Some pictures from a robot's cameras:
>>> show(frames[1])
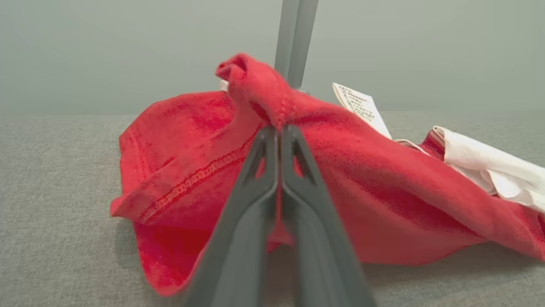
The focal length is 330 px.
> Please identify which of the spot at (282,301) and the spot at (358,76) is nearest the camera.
The spot at (282,301)
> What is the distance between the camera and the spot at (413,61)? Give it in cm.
71.3 cm
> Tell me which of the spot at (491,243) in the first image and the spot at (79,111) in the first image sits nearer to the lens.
The spot at (491,243) in the first image
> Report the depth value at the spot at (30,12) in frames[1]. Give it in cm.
49.0 cm
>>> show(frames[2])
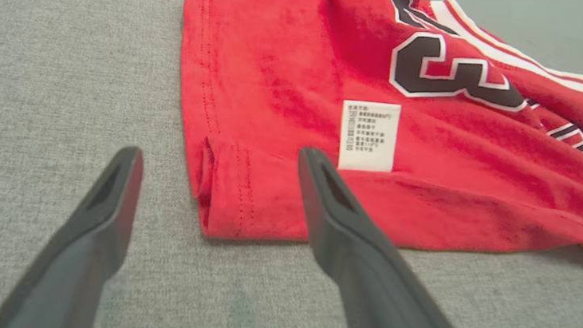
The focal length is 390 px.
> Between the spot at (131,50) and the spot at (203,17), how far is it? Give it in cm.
5.2 cm
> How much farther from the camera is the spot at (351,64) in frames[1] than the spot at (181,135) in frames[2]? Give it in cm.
51.2 cm
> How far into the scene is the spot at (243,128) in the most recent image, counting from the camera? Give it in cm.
19.1 cm
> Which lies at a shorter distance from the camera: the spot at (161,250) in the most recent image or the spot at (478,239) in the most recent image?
The spot at (161,250) in the most recent image
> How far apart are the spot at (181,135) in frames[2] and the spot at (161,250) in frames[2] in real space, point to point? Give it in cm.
6.0 cm
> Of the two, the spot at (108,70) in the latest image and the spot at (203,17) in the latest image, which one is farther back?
The spot at (203,17) in the latest image
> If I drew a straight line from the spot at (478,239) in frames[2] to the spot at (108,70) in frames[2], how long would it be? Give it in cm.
20.0 cm
